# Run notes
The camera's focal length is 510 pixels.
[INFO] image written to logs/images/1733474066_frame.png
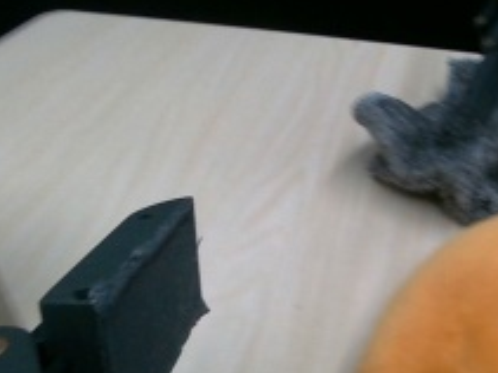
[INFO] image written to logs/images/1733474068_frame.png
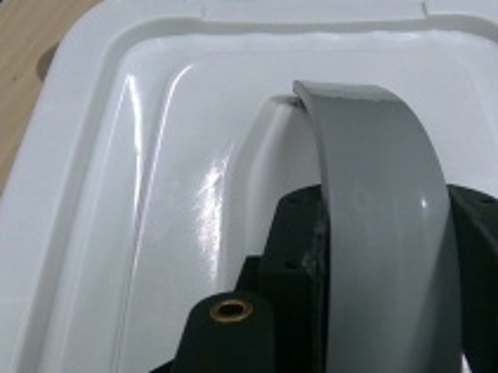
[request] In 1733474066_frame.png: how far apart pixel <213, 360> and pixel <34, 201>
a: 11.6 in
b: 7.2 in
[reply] b
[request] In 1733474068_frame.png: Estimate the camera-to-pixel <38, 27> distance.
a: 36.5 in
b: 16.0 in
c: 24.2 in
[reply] b
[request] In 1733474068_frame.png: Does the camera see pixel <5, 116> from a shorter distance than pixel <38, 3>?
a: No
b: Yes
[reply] b
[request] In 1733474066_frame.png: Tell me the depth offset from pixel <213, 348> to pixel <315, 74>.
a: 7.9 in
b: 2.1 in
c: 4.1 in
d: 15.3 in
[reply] a
